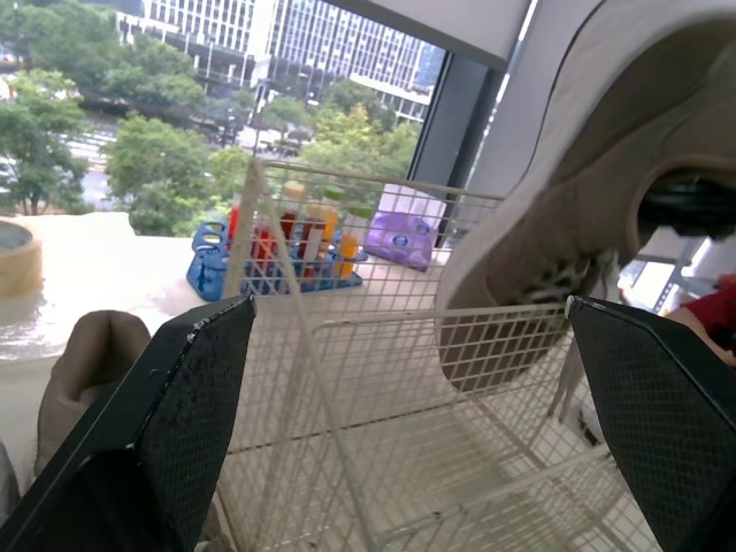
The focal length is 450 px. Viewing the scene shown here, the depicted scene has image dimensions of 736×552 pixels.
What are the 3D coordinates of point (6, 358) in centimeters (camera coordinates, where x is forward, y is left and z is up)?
(36.1, 29.5, -6.5)

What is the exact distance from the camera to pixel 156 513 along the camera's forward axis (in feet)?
0.196

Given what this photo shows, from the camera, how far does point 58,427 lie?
24.9 centimetres

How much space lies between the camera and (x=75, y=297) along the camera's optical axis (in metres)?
0.471

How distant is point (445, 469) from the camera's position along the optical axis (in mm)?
394

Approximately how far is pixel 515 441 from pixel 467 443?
0.158 feet

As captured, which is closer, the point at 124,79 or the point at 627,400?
the point at 627,400

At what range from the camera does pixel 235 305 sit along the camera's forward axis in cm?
8.9

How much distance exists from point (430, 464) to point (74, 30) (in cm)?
84.1

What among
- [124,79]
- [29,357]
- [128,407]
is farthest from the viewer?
[124,79]

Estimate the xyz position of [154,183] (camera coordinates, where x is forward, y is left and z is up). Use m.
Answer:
(0.878, 0.421, 0.183)

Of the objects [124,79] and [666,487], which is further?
[124,79]

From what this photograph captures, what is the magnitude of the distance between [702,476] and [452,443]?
38.8 centimetres

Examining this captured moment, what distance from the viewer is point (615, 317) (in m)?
0.085

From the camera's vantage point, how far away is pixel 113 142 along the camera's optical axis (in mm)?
814

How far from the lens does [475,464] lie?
16.25 inches

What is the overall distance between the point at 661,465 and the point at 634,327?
0.023m

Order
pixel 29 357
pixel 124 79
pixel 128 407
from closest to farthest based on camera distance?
pixel 128 407 < pixel 29 357 < pixel 124 79

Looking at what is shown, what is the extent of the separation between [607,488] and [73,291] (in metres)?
0.542

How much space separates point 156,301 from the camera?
50.7 centimetres

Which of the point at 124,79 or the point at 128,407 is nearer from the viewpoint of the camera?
the point at 128,407

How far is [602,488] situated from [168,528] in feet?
1.269

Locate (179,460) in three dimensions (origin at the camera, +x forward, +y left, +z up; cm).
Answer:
(6.5, 2.8, -2.7)
